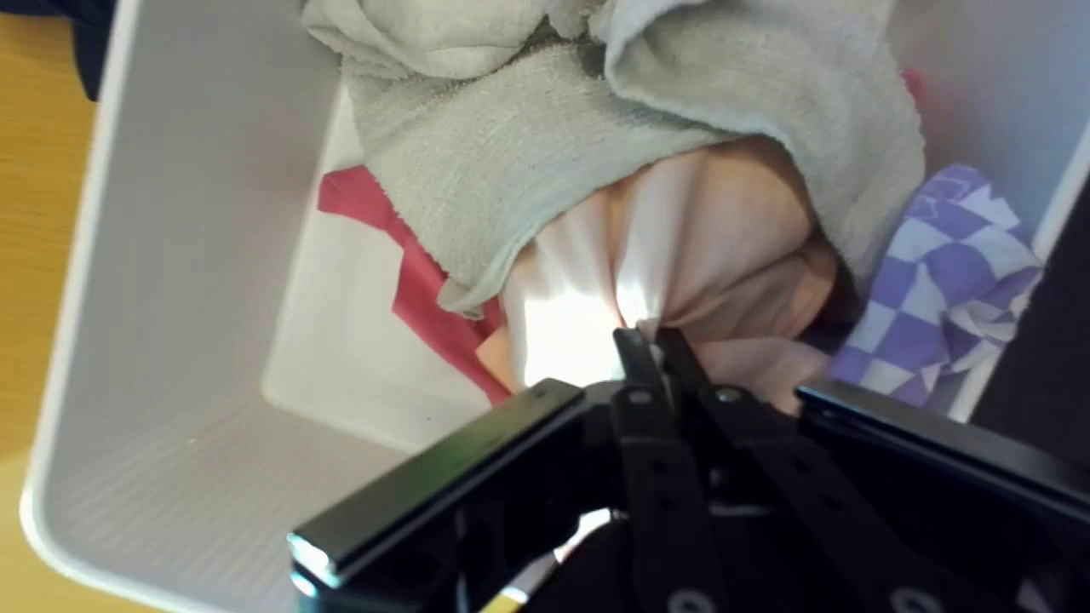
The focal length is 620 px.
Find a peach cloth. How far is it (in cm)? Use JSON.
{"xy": [691, 252], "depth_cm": 17.5}
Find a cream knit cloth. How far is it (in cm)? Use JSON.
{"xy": [547, 124], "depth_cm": 21.2}
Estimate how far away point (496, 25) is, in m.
0.266
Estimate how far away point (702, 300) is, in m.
0.174
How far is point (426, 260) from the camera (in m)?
0.330
